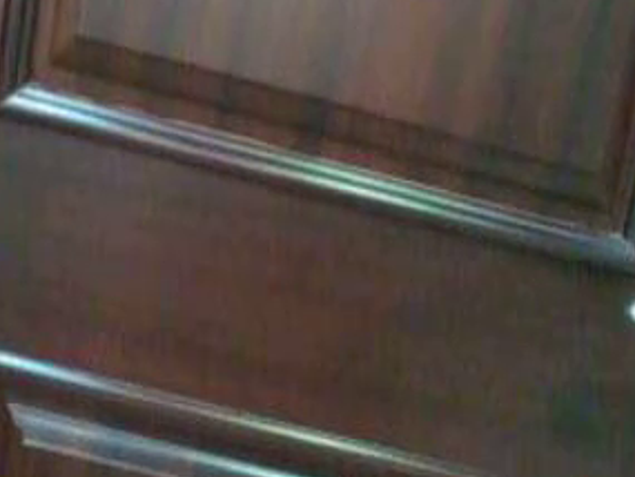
Query: How far off is pixel (466, 228) from whoever took this picture? (Unit: metres)
Result: approximately 0.524 m
Query: How far off is pixel (246, 103) from whoever took this picture? (Unit: metres)
Result: approximately 0.491 m
Query: How far off is pixel (575, 52) from whoever took this picture? (Unit: metres)
Result: approximately 0.531 m
Query: How far off is pixel (473, 411) from whoever took this picture? (Unit: metres)
Result: approximately 0.536 m
Query: How far off is pixel (188, 420) from whoever took this picture? (Unit: metres)
Result: approximately 0.499 m
